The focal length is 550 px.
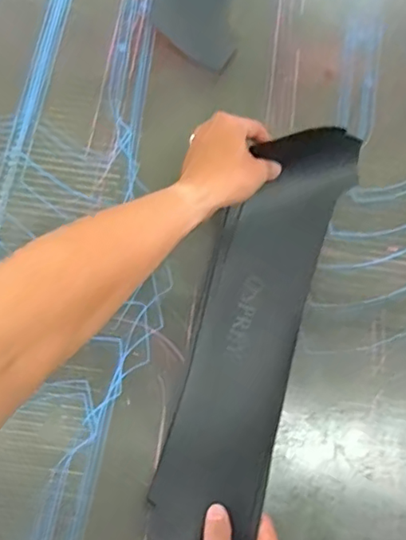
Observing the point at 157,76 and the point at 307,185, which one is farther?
the point at 157,76

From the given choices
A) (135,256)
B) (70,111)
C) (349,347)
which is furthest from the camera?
(70,111)

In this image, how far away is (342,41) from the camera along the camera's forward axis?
2.373ft

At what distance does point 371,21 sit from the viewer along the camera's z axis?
0.741m

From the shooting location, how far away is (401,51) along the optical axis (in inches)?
28.50

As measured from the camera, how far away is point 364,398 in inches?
22.18

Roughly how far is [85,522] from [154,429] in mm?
104

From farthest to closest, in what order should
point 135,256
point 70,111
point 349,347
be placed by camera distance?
point 70,111
point 349,347
point 135,256

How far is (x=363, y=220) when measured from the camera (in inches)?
25.11

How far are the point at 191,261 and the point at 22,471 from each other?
0.884 ft

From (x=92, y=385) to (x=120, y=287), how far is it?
181 millimetres

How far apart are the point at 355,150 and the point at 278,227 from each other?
127mm

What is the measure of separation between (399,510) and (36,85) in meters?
0.626

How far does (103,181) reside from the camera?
0.643m

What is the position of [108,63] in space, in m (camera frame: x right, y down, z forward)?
(-0.115, -0.254, 0.691)

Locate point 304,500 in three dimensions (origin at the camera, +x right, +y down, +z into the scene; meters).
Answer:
(0.097, 0.220, 0.522)

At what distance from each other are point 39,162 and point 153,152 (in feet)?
0.433

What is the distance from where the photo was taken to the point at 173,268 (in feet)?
1.979

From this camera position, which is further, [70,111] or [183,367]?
[70,111]

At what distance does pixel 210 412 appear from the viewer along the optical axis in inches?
21.45

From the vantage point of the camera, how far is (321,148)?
0.628 meters

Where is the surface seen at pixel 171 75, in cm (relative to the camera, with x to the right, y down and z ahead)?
(-3.9, -24.1, 69.5)
